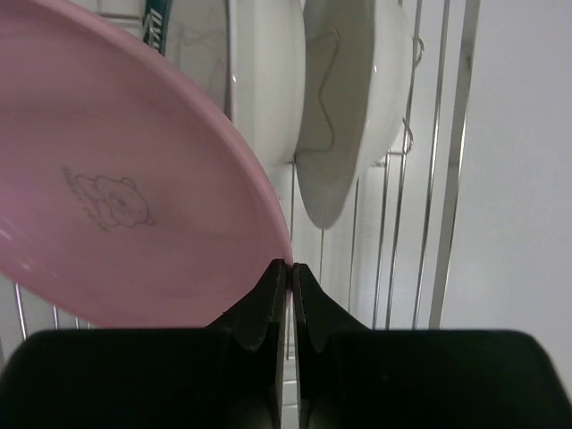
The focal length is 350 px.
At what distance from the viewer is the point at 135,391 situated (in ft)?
0.10

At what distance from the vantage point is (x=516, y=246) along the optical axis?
0.39 m

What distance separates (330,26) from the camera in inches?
7.10

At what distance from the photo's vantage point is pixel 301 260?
0.35m

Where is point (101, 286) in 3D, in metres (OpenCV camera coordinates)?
(-0.119, 0.042, 0.218)

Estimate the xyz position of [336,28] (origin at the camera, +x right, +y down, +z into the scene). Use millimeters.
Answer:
(22, -96, 177)

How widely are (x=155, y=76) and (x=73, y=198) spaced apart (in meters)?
0.11

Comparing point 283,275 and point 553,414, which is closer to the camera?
point 553,414

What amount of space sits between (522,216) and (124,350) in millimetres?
446

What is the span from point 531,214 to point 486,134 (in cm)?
10.9

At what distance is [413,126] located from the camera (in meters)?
0.34

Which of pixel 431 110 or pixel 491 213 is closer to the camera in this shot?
pixel 431 110

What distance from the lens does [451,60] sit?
13.32 inches

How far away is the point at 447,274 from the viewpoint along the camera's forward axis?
1.233 feet

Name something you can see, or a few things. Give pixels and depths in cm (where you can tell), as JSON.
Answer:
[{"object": "round pink plate", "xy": [116, 197], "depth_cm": 18.3}, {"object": "silver wire rack", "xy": [456, 161]}]

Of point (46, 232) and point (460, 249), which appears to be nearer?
point (46, 232)

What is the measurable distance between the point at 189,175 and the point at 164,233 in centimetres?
4.8

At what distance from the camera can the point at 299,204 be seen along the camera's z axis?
340 millimetres
